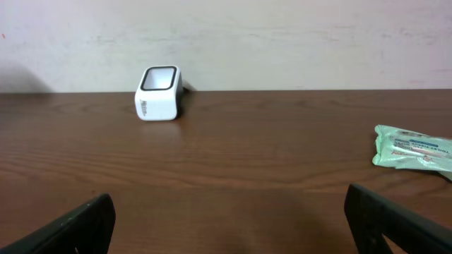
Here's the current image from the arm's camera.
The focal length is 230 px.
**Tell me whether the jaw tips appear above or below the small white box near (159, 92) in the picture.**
below

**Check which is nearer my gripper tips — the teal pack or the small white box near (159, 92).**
the teal pack

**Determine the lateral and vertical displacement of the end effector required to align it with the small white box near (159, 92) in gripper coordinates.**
13.3 cm to the left, then 6.0 cm down

